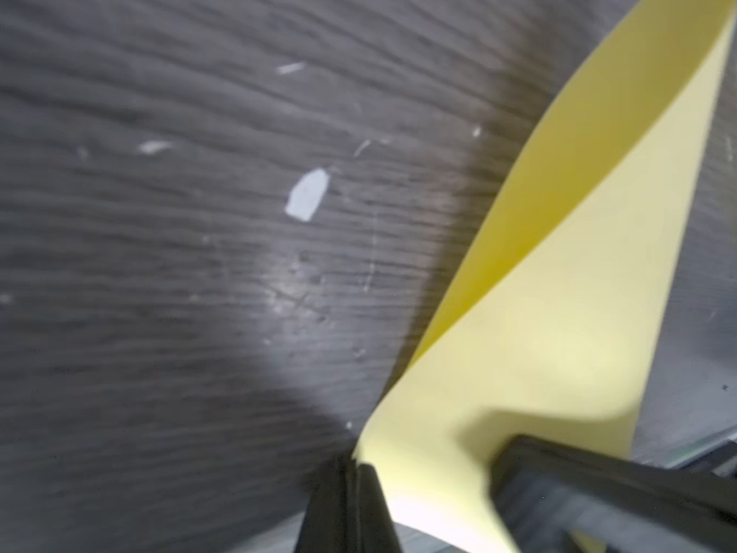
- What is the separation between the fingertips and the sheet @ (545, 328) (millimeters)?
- Roughly 63 millimeters.
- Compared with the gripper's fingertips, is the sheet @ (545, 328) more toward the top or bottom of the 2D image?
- Top.
